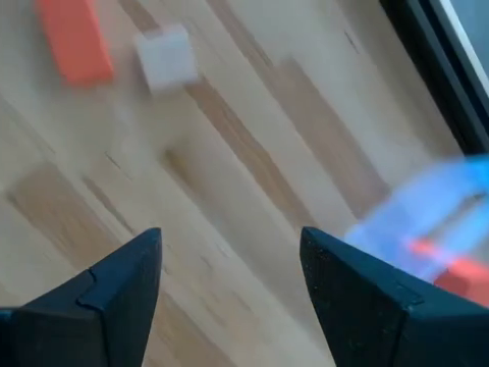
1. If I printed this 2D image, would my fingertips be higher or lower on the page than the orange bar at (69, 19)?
The fingertips are lower in the 2D image.
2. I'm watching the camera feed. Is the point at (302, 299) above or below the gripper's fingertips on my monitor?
The point at (302, 299) appears below the gripper's fingertips in the shot.
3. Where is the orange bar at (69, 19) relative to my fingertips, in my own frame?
Estimate: 8.6 cm to the left, 7.7 cm up and 10.9 cm forward.
